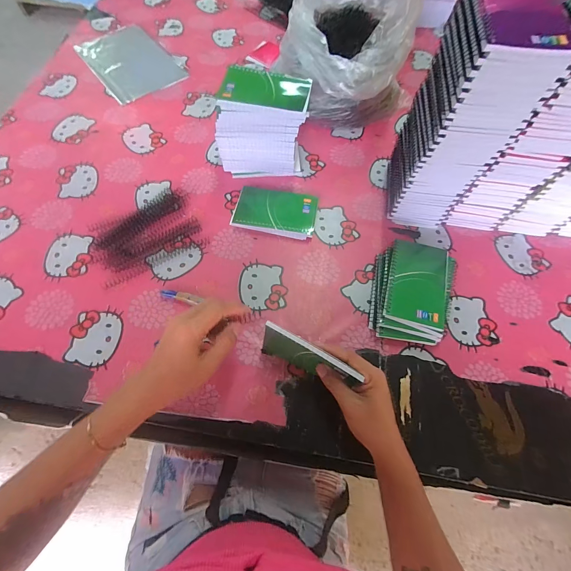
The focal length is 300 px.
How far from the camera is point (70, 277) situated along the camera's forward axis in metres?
0.47

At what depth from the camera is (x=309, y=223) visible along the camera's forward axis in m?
0.51

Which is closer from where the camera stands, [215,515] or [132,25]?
[215,515]

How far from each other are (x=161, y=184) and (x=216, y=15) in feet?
2.01

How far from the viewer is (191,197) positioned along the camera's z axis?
1.741 ft

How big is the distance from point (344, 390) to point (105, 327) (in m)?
0.35

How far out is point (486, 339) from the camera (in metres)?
0.45

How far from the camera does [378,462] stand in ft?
1.14

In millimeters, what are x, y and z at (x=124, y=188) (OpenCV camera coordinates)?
(-294, -178, 542)

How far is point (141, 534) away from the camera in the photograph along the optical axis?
46.3cm

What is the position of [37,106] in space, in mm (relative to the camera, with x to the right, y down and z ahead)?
(-530, -381, 628)

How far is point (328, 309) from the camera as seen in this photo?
0.46m

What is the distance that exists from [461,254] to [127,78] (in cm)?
80.7

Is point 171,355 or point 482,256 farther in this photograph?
point 482,256

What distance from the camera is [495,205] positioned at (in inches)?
19.21

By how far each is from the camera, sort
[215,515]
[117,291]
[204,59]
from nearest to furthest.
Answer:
[215,515] < [117,291] < [204,59]

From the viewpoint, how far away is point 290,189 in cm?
55.8

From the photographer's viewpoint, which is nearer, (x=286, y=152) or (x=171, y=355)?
(x=171, y=355)

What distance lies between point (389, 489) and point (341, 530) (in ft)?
0.77

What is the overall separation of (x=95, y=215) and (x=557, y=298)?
0.78 meters

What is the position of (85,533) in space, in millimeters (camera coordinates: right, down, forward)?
(-703, 869, 1068)

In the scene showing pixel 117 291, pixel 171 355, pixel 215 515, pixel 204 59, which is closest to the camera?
pixel 171 355

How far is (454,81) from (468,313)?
0.32 m
